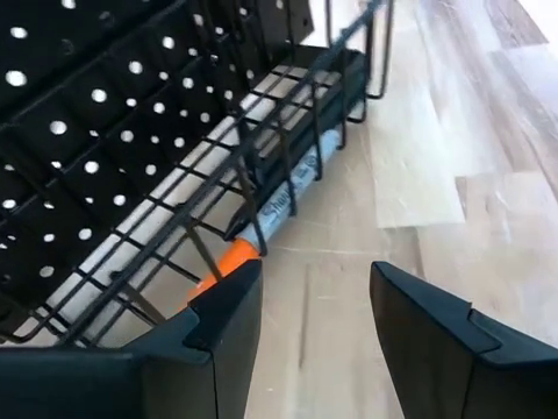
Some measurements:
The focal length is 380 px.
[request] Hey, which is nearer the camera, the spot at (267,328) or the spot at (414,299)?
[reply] the spot at (414,299)
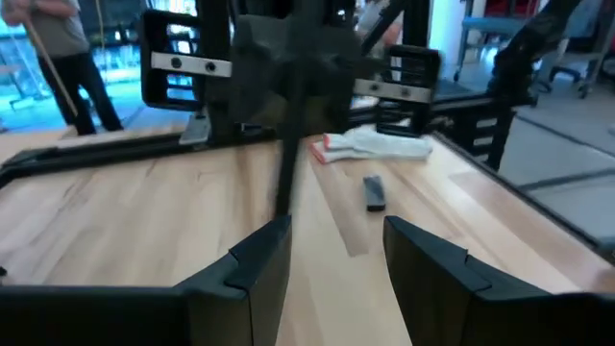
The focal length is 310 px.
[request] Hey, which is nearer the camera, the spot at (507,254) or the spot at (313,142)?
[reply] the spot at (507,254)
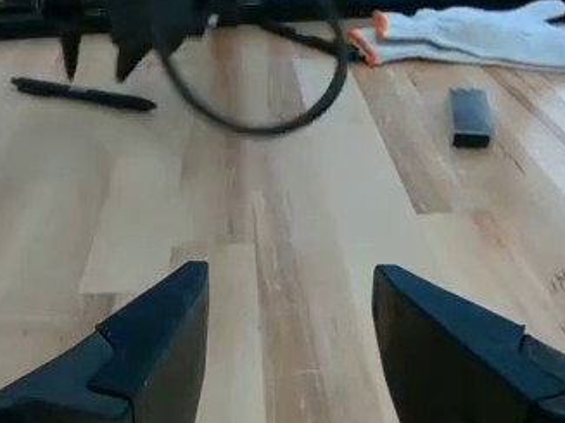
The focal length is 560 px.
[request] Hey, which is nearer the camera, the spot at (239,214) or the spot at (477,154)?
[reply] the spot at (239,214)
